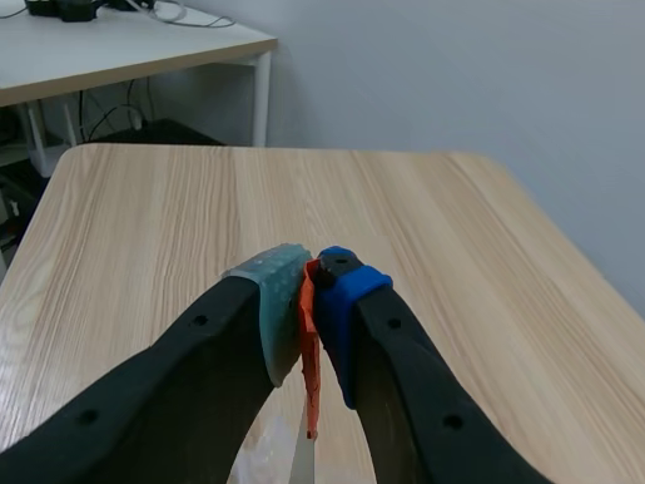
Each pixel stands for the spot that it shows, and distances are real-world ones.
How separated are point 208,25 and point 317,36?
0.25 m

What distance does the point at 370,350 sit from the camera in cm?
8.7

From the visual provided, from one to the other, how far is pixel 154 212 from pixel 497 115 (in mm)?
668

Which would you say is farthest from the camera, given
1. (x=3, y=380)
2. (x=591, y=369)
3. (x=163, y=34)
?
(x=163, y=34)

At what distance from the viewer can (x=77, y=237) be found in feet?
1.61

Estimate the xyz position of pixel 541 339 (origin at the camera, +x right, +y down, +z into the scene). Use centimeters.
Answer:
(20.6, 9.1, 44.3)

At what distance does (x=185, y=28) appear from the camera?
108.9cm

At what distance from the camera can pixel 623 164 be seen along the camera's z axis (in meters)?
0.82

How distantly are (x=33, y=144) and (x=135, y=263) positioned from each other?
27.52 inches

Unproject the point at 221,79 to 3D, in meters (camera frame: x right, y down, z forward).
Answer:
(-0.251, -0.405, 1.251)

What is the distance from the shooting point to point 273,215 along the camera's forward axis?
55.6 centimetres

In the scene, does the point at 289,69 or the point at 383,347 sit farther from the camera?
the point at 289,69

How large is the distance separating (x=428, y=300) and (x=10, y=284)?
0.37 m

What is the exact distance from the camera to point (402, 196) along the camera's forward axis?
24.55 inches

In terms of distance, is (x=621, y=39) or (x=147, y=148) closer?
(x=147, y=148)

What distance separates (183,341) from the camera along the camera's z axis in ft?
0.26

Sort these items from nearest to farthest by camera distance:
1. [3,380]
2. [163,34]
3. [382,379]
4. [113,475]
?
1. [113,475]
2. [382,379]
3. [3,380]
4. [163,34]

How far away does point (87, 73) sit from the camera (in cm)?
81.6

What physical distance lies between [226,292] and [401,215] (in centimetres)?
50.6

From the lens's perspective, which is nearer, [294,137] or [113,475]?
[113,475]

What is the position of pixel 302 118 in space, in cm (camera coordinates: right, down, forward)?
(-4.6, -29.6, 119.3)

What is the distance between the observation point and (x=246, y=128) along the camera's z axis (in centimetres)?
126.6

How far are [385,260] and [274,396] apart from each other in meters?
0.20
